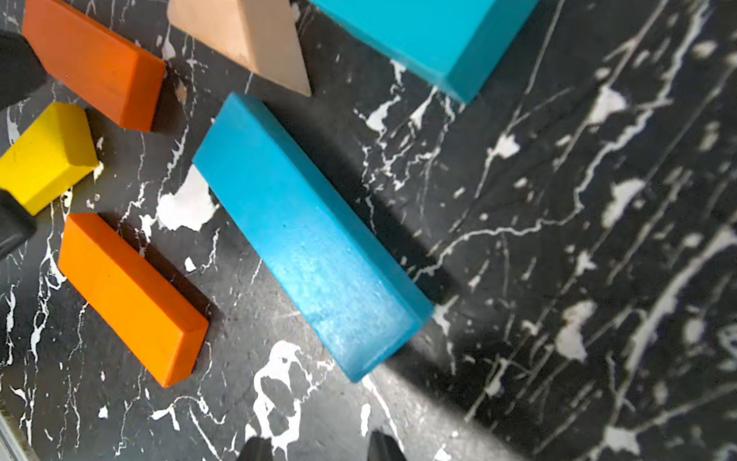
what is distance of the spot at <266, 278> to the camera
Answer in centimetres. About 13.7 cm from the camera.
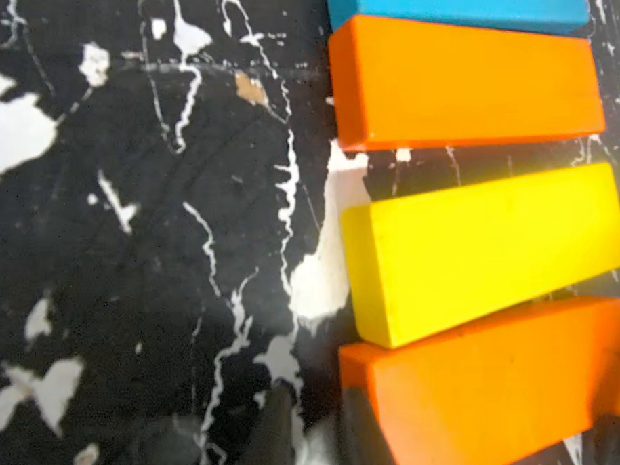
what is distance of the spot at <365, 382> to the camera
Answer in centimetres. About 9.9 cm from the camera.
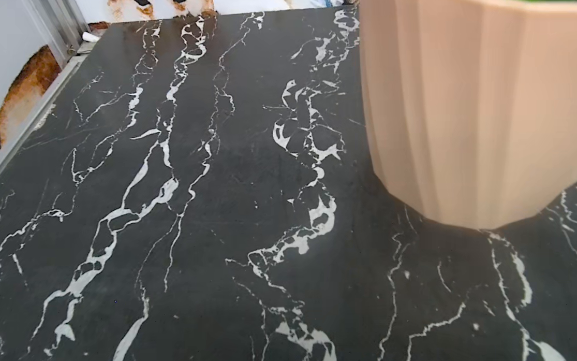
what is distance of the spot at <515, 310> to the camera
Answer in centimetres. About 16.8 cm from the camera.
